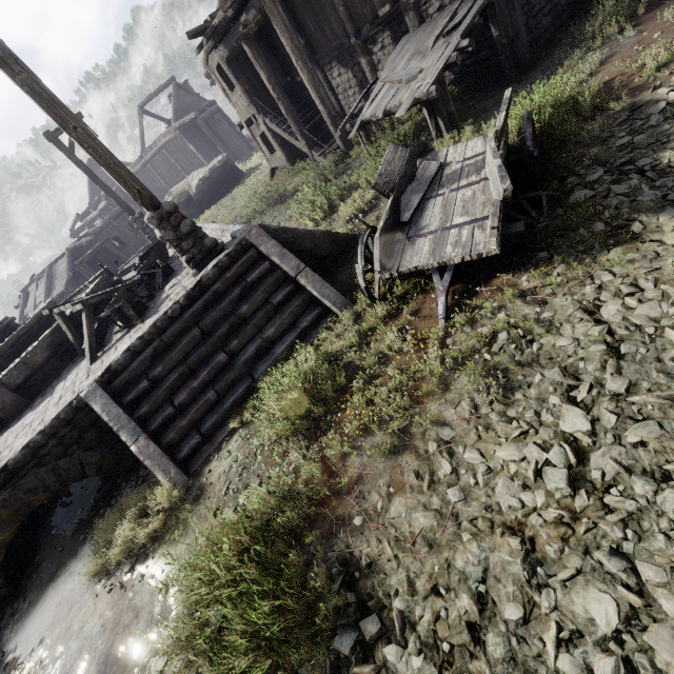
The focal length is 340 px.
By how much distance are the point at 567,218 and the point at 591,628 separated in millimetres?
4130

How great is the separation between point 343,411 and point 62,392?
576 cm

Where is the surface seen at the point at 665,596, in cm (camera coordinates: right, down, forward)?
(186, 147, 191)

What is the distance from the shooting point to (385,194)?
17.3 feet

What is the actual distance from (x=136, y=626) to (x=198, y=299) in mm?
4428

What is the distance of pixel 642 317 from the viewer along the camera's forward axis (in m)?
2.93

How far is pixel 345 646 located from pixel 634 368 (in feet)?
10.3

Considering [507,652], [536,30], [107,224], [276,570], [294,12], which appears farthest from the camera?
[107,224]

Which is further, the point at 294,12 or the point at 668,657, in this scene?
the point at 294,12

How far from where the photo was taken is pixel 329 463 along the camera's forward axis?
365 centimetres

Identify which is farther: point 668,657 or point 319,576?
point 319,576

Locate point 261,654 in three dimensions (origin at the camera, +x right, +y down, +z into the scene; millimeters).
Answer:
(-645, 2722, 2889)

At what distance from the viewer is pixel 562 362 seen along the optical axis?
3.09 meters

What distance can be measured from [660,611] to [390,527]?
1.75m

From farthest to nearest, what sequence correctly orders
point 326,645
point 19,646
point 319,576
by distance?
point 19,646 → point 319,576 → point 326,645

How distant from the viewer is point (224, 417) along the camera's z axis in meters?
5.35

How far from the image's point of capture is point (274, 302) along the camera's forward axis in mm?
5723

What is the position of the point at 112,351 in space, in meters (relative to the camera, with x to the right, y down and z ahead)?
(-4.22, 0.27, 6.33)

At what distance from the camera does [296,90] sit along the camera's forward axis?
1449 centimetres

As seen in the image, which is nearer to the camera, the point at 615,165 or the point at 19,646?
the point at 615,165

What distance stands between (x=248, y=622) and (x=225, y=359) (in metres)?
3.57

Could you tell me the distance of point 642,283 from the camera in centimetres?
313

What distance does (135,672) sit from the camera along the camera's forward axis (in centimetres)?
347
